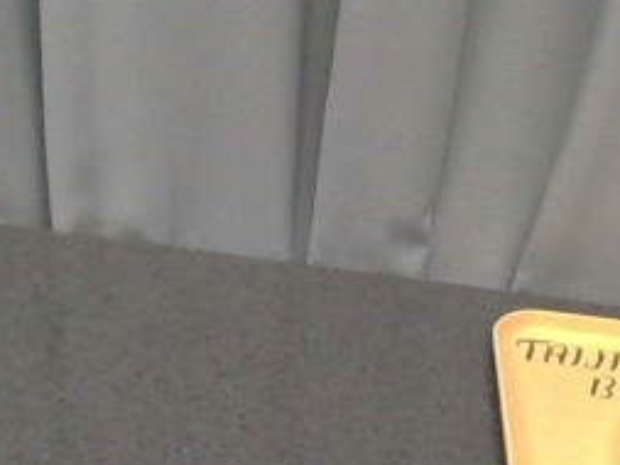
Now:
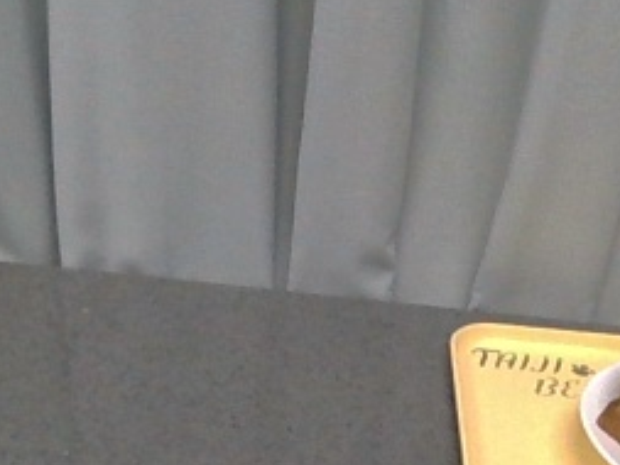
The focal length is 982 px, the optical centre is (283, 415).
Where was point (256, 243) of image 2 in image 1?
[272, 210]
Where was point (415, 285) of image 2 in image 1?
[452, 261]
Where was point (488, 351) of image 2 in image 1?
[536, 342]
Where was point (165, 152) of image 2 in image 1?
[171, 103]
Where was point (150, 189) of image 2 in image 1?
[154, 145]
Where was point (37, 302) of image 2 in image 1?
[23, 271]
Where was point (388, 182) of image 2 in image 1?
[427, 144]
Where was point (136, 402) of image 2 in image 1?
[129, 395]
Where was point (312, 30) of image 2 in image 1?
out of view
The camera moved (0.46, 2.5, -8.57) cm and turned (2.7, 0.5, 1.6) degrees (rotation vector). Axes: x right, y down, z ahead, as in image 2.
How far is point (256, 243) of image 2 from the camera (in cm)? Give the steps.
Match in image 1: (272, 210)
Lens distortion: small
Without the rotation = (272, 210) rotated by (-2.7, -0.5, -1.6) degrees = (259, 258)
Disparity in y = 258 - 243 = 15 px
Pixels from centre = 258 - 415 = -157 px
Depth = (focal length * move down - pixels from centre * move ahead) / disparity = (982 * 2.5 - (-157) * (-8.57)) / 15 = (2455 - 1345.49) / 15 = 1109.51 / 15 = 74.0 cm
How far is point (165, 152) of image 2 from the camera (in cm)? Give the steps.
Match in image 1: (171, 103)
Lens distortion: small
Without the rotation = (171, 103) rotated by (-2.7, -0.5, -1.6) degrees = (156, 156)
Disparity in x = 156 - 165 = -9 px, too small to triangulate
Depth: about 71.4 cm
